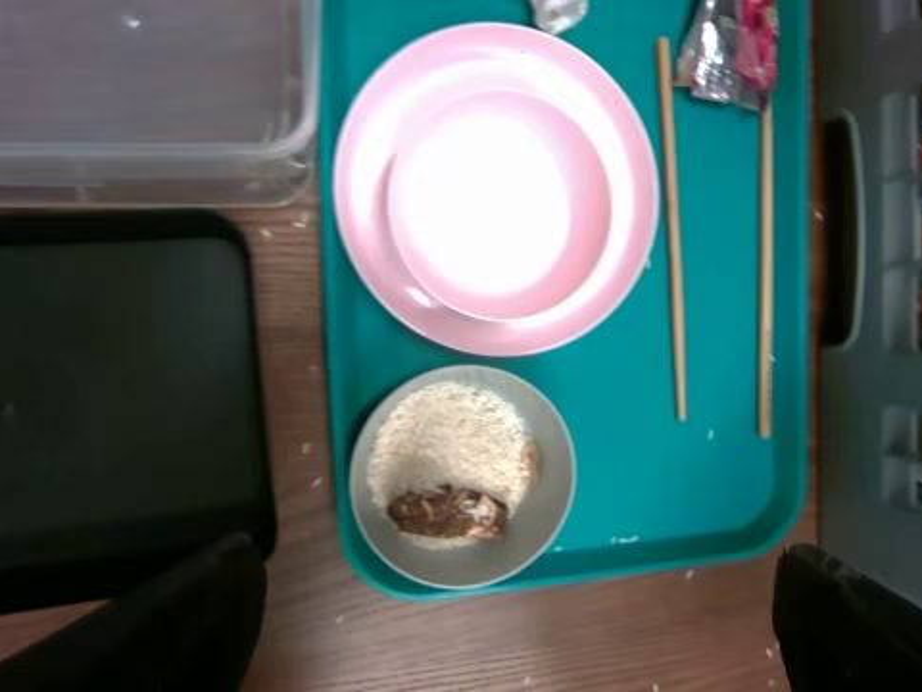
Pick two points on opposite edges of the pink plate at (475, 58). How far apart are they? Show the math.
Real size ≈ 18.6 cm
Edge pixels: (335, 189), (657, 189)
Size in pixels = 657 − 335 = 322 px
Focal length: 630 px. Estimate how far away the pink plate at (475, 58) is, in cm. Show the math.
Distance from the camera = focal length × real size ÷ size in pixels = 630 × 18.6 ÷ 322 = 36.4 cm
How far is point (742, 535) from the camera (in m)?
0.423
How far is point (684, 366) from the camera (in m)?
0.405
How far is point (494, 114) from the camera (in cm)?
36.1
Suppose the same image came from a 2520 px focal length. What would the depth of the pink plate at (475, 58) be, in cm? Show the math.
Distance from the camera = focal length × real size ÷ size in pixels = 2520 × 18.6 ÷ 322 = 145.6 cm
